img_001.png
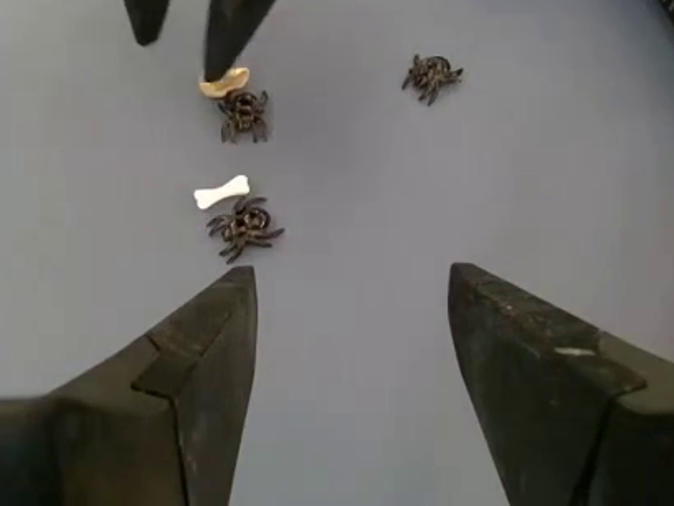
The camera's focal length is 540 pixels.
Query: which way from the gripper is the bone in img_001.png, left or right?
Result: Left.
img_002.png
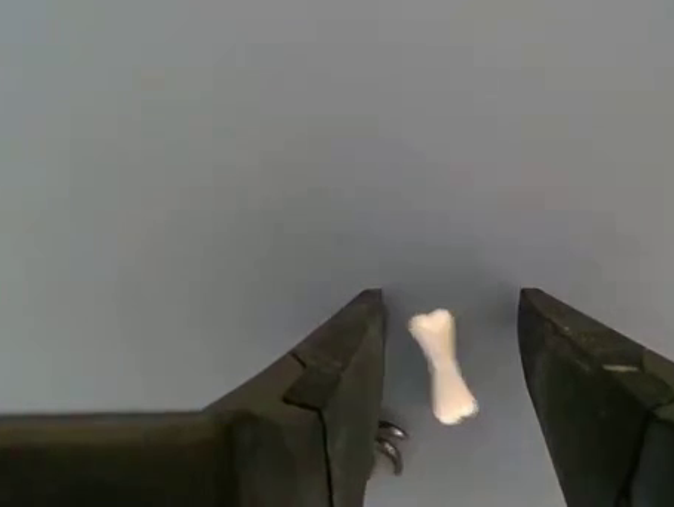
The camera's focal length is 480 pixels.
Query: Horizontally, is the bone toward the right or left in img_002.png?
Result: Right.
